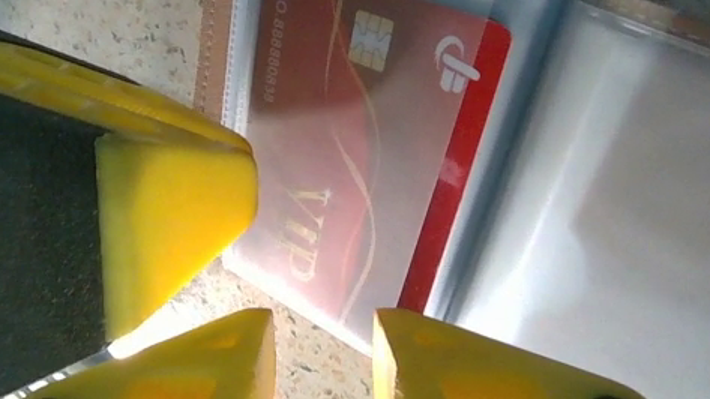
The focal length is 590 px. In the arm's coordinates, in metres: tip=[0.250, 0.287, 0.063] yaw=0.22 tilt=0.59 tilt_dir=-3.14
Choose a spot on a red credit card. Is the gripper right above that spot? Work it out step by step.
Red credit card: at (377, 80)
Spot straight below the gripper: (424, 231)
Error right in the picture ≈ -0.011 m
Error up in the picture ≈ 0.032 m
Picture right, in the arm's axes = (cos(yaw), sin(yaw)) = (cos(0.22), sin(0.22)) = (0.976, 0.218)
Picture up, in the arm's axes = (-sin(yaw), cos(yaw)) = (-0.218, 0.976)
Move = error right * picture right + error up * picture up = -0.011 * (0.976, 0.218) + 0.032 * (-0.218, 0.976) = (-0.018, 0.029) m
Goal = tip + move = (0.250, 0.287) + (-0.018, 0.029) = (0.232, 0.316) m
Distance to move = sqrt((-0.018)^2 + 0.029^2) = 0.034 m
Lined up (within 0.02 m)? 0.034 >= 0.02, so no
